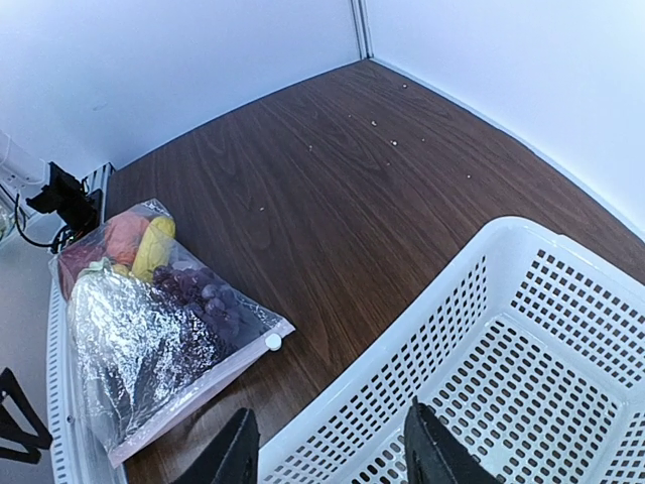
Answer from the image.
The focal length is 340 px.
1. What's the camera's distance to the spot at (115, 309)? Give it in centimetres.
31.5 centimetres
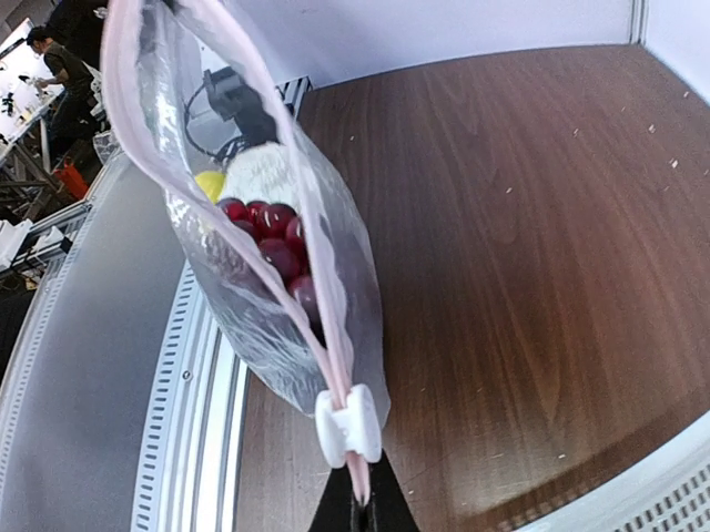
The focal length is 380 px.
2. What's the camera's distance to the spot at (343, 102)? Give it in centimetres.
60.6 centimetres
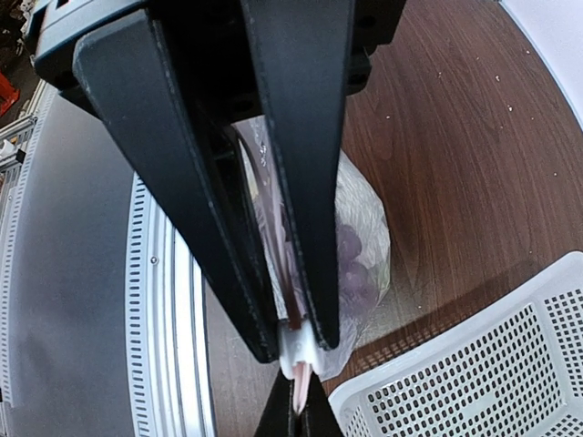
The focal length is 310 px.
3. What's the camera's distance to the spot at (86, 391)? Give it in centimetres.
35.3 centimetres
